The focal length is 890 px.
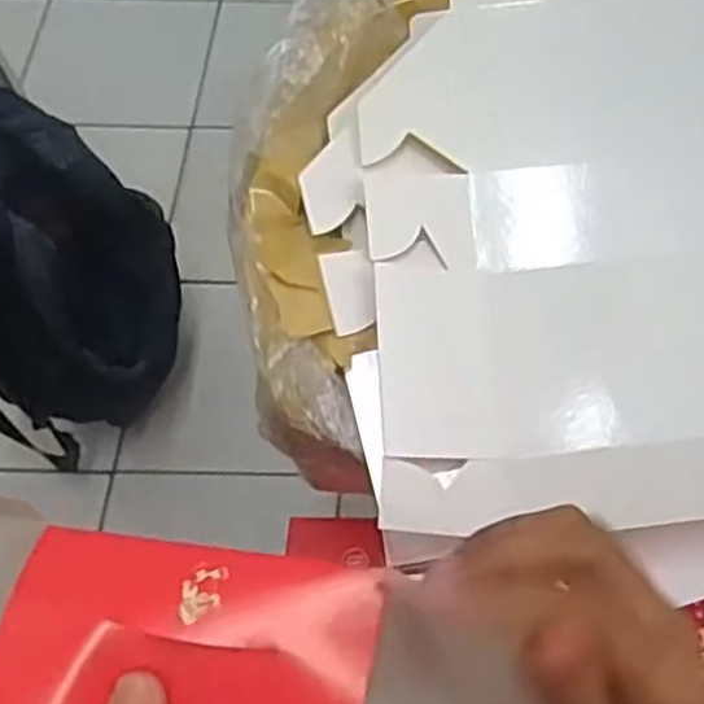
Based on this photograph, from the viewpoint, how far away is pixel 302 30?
20.63 inches

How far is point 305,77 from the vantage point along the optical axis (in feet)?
1.705

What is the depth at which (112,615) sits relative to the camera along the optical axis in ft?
0.900

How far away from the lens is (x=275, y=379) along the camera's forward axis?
0.462 m

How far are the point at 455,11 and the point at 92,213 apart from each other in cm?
50.9

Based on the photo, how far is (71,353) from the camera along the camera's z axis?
994 millimetres

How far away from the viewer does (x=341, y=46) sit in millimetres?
533

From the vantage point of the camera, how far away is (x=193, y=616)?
27.2 centimetres

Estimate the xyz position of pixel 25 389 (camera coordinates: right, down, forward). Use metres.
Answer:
(-0.335, 0.041, 1.008)

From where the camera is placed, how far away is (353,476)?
1.473 ft

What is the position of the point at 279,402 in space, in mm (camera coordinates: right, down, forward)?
(-34, 26, 460)

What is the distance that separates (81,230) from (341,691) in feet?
2.387

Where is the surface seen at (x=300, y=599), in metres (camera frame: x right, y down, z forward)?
(-0.014, 0.075, 0.273)

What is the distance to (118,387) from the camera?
3.549ft

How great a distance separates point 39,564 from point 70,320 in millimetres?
711
